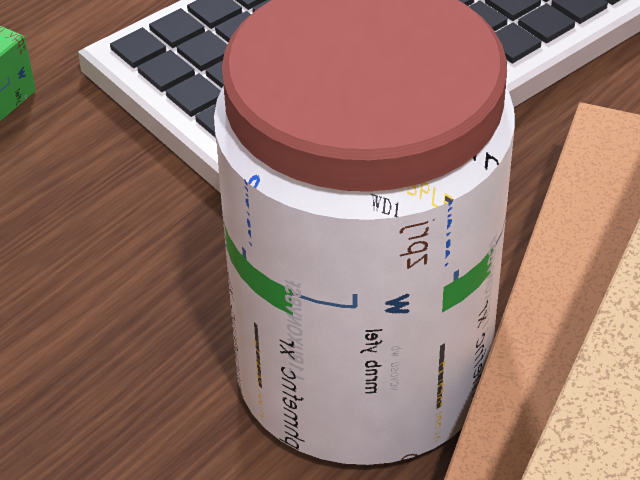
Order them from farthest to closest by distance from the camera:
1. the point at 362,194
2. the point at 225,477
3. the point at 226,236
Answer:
the point at 225,477 > the point at 226,236 > the point at 362,194

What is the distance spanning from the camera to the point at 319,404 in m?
0.461

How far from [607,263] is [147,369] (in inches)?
6.14

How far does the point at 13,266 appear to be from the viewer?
21.64 inches

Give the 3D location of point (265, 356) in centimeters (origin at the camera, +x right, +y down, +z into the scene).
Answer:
(-1.6, 3.5, 46.1)

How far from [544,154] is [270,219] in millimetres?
200

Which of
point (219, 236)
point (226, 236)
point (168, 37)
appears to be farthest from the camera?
point (168, 37)

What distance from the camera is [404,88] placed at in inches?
16.03

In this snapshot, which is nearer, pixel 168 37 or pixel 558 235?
pixel 558 235

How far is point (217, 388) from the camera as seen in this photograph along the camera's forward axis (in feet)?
1.671

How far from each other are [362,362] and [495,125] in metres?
0.081

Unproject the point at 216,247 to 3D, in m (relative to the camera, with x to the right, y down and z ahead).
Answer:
(-0.037, 0.003, 0.554)

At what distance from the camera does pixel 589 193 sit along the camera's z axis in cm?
51.8

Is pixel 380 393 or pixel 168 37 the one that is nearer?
pixel 380 393

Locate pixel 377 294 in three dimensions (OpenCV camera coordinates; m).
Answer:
(0.016, 0.015, 0.423)

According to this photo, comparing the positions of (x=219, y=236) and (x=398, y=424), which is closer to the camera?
(x=398, y=424)

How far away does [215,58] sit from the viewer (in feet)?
1.976

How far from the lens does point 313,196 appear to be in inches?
15.88

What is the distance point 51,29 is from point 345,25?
0.250m

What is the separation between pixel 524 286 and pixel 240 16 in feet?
0.636

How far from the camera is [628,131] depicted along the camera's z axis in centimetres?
54.0

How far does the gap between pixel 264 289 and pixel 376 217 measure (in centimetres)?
5.2

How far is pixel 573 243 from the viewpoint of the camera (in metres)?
0.502
